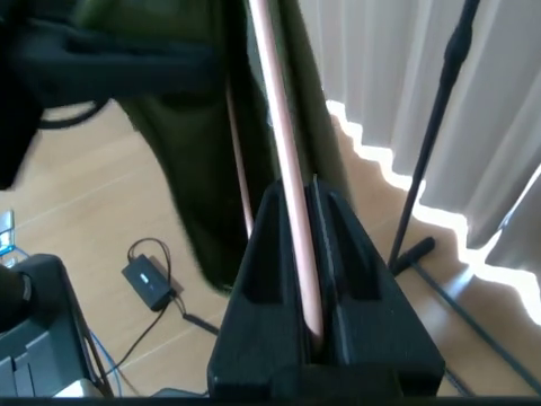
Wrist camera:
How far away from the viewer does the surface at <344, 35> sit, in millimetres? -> Roughly 1127 mm from the viewpoint.
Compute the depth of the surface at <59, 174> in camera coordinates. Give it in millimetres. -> It's 1738 mm away.
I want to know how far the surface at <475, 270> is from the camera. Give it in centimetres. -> Estimated at 110.4 cm.
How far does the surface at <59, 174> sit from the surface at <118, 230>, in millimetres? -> Best guess: 536 mm.
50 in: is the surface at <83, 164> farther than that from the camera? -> Yes
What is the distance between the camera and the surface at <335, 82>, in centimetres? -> I'd say 136.0 cm.
